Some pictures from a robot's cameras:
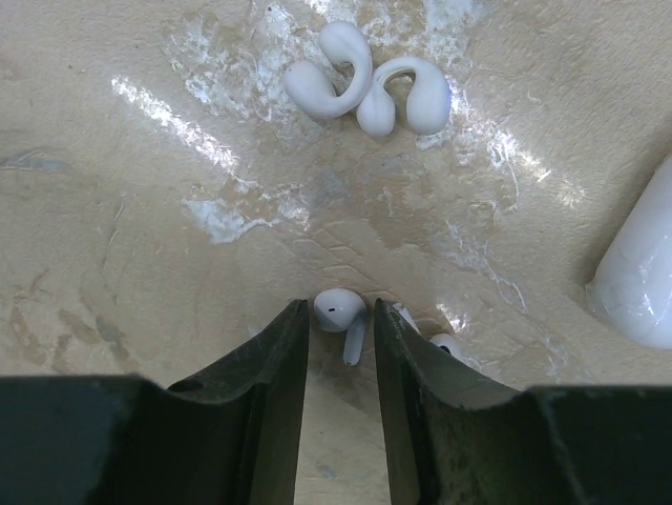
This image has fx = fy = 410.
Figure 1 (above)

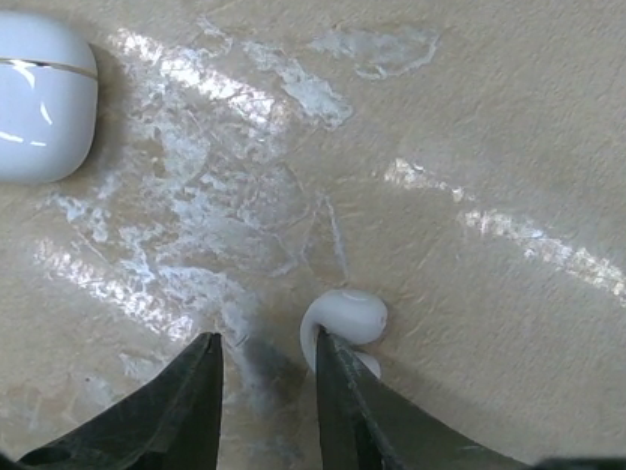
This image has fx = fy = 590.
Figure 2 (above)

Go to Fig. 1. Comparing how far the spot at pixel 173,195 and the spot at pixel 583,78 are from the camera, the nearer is the spot at pixel 583,78.
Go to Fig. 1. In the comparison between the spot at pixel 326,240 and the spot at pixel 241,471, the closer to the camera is the spot at pixel 241,471.
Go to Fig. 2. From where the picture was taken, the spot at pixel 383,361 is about 15.8 cm away.
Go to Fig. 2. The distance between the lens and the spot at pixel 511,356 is 15.3 cm.
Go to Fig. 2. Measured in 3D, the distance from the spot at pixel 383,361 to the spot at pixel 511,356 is 3.2 cm.
